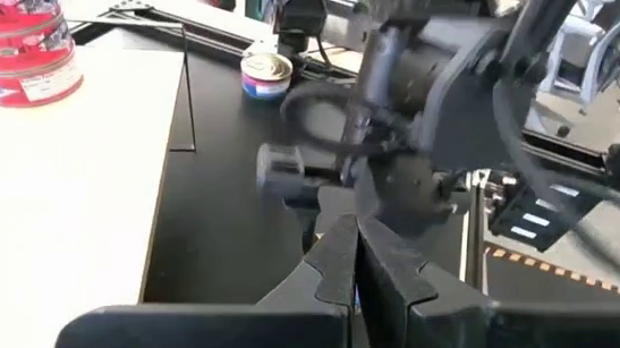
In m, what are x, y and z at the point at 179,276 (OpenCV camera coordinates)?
(-0.137, 0.108, 0.394)

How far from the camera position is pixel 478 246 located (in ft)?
1.554

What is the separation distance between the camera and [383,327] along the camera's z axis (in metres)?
0.075

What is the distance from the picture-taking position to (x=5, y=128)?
1.003 ft

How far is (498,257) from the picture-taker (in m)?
1.494

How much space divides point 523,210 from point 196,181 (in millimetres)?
574

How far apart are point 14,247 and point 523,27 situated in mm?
319

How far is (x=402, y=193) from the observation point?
0.240m

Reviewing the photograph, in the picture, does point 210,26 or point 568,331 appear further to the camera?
point 210,26

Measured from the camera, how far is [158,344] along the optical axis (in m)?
0.035

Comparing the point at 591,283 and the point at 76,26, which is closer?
the point at 76,26

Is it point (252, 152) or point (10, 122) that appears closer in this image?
point (10, 122)

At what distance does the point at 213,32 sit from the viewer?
2.432 ft

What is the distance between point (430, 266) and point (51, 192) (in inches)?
11.42

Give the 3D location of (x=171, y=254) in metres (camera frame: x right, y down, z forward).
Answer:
(-0.152, 0.089, 0.411)

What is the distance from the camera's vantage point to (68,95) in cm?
34.4

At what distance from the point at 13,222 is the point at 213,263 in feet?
0.641
